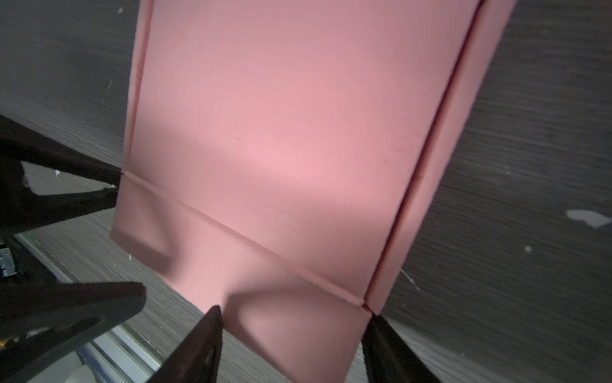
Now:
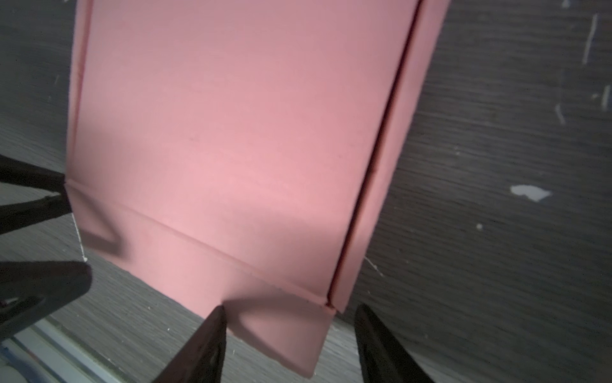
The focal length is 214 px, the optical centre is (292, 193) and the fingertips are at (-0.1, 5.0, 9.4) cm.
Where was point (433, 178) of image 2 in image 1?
[480, 196]
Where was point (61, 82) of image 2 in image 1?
[113, 87]
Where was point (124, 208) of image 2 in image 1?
[173, 200]
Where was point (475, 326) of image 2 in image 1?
[516, 349]
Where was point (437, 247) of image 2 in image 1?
[480, 267]
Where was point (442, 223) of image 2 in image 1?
[487, 242]
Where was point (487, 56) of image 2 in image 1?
[548, 73]
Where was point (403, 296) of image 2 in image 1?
[439, 312]
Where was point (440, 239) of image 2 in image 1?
[484, 258]
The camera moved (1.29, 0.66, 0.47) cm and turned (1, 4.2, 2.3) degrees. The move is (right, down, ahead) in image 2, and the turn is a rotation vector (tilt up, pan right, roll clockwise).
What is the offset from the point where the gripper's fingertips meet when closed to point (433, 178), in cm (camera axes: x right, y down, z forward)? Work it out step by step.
Same point in image 1: (480, 196)
Lens distortion: small
Without the rotation = (480, 196) rotated by (-1, -4.2, -2.3) degrees = (454, 193)
Disparity in x = 454 - 433 = 21 px
Pixels from centre = 454 - 292 = 162 px
Depth = (focal length * move right - pixels from centre * move ahead) / disparity = (214 * 1.29 - 162 * 0.47) / 21 = (276.06 - 76.14) / 21 = 199.92 / 21 = 9.5 cm
Right of the camera = (x - centre x) * depth / focal length = (433 - 292) * 9.5 / 214 = 6.3 cm
Down from the camera = (y - centre y) * depth / focal length = (178 - 193) * 9.5 / 214 = -0.7 cm
Offset = (right, down, depth) - fingertips = (6.3, -0.7, 9.5) - (-0.1, 5.0, 9.4) = (6.4, -5.7, 0.1) cm
Between the fingers? no
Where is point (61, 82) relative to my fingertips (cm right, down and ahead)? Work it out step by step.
Same point in image 1: (113, 87)
Lens distortion: small
Without the rotation = (113, 87) rotated by (-1, -4.2, -2.3) degrees = (82, 93)
Disparity in x = 82 - 61 = 21 px
Pixels from centre = 82 - 292 = -210 px
Depth = (focal length * move right - pixels from centre * move ahead) / disparity = (214 * 1.29 - (-210) * 0.47) / 21 = (276.06 - (-98.7)) / 21 = 374.76 / 21 = 17.8 cm
Right of the camera ~ -19.2 cm
Down from the camera ~ -8.8 cm
Offset = (right, down, depth) - fingertips = (-19.2, -8.8, 17.8) - (-0.1, 5.0, 9.4) = (-19.1, -13.8, 8.4) cm
Between the fingers? no
